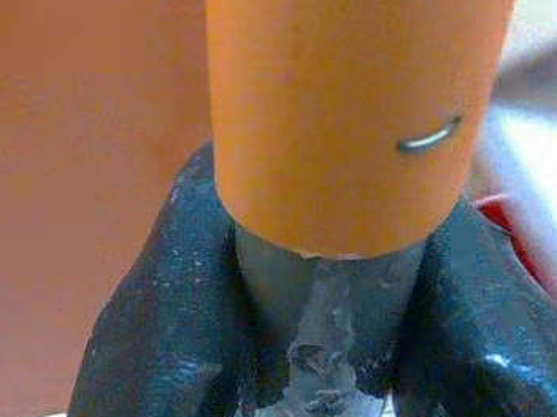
how far is the surface at (x=281, y=260) from the surface at (x=203, y=283) in real life
(in inches)
roughly 0.3 inches
please estimate depth for the surface at (x=470, y=324)
(in inches)
roughly 2.5 inches
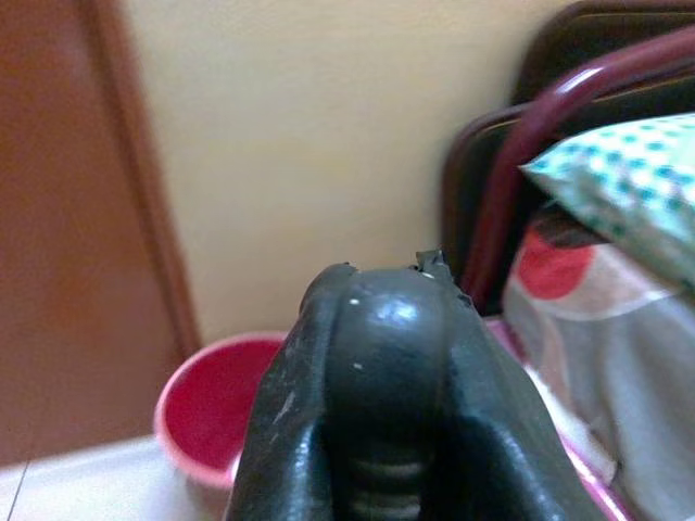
how far is the surface at (x=614, y=373) from the surface at (x=559, y=253) in real life
(in inches)
roughly 5.9 inches
please estimate depth for the surface at (x=283, y=354)
(in inches)
roughly 2.8 inches
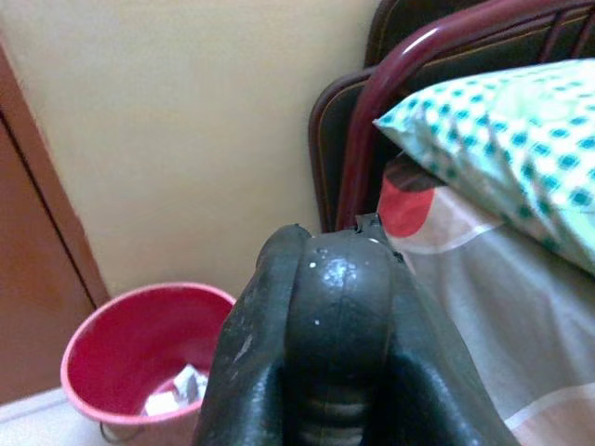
how far is the surface at (x=522, y=191) from the surface at (x=542, y=14) in real life
(in inches)
roughly 14.2 inches
please estimate depth for the surface at (x=161, y=25)
(in inches)
roughly 20.0 inches
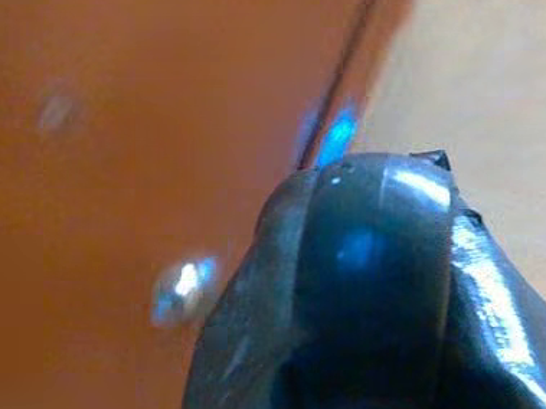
how far is the surface at (x=445, y=339) from the surface at (x=408, y=251) in real life
(in inches)
roughly 0.4 inches
please estimate depth for the surface at (x=529, y=74)
(in inches)
roughly 21.7 inches
